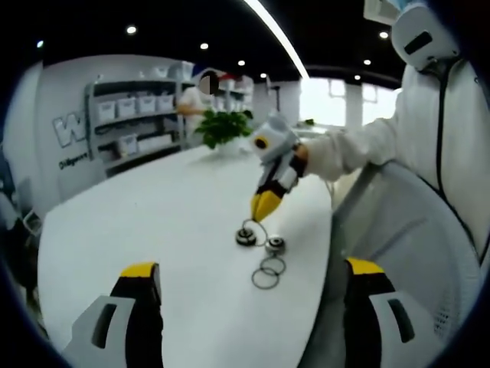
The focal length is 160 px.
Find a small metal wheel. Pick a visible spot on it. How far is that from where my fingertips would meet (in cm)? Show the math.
Where the fingertips would meet: at (253, 264), depth ≈ 11.6 cm
Small metal wheel: at (246, 238), depth ≈ 30.5 cm
Ahead = object depth − fingertip depth = 30.5 − 11.6 = 18.9 cm
Right of the fingertips ≈ -0.9 cm
Down from the fingertips ≈ 3.9 cm
Straight-line distance = √(ahead² + right² + down²) = √(18.9² + (-0.9)² + 3.9²) = 19.3 cm
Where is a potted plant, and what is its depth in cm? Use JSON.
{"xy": [222, 128], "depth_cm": 86.4}
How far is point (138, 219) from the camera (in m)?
0.39
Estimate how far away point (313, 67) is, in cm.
344.8
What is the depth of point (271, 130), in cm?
26.7
